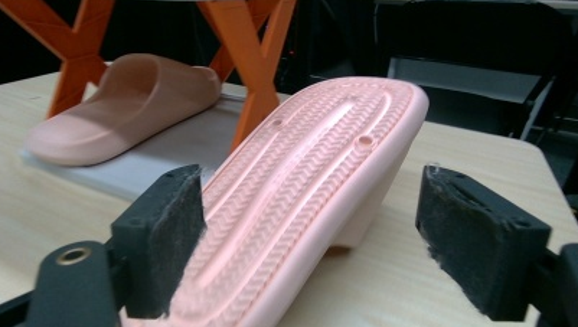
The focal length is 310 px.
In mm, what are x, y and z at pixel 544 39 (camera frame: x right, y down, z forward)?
(592, -288, 736)

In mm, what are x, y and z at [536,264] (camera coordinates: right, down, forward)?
(51, 21, 65)

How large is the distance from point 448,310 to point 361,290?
54mm

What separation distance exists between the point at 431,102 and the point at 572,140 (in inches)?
53.78

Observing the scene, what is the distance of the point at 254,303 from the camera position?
0.476ft

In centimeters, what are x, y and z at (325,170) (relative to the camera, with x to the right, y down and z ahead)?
(2.2, 0.4, 19.2)

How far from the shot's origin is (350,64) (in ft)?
7.329

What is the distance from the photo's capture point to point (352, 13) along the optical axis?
2014 mm

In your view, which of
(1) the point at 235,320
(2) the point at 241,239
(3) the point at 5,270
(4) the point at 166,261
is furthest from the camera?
(3) the point at 5,270

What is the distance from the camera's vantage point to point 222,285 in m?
0.154

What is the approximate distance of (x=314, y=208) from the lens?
0.175 metres

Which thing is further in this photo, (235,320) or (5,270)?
(5,270)

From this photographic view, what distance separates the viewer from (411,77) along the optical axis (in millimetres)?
1861

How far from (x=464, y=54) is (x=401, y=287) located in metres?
0.812

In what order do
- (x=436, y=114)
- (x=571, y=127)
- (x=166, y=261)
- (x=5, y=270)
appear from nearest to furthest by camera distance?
1. (x=166, y=261)
2. (x=5, y=270)
3. (x=436, y=114)
4. (x=571, y=127)

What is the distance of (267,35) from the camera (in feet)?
0.905

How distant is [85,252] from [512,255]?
8.6 centimetres

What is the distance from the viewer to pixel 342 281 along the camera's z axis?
0.694 feet

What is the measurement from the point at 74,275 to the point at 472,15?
3.017 feet

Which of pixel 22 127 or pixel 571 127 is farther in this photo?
pixel 571 127

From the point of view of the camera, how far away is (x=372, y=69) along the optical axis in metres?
2.136

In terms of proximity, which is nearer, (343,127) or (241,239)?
(241,239)

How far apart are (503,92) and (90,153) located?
1.793m
